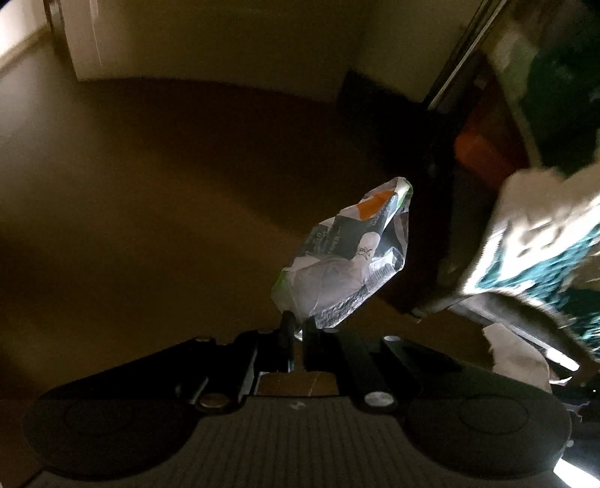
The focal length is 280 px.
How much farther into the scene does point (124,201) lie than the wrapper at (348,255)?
That's about 10.4 inches.
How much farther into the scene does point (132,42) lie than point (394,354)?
That's about 14.6 inches.
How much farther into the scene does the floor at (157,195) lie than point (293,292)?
That's about 11.1 inches.
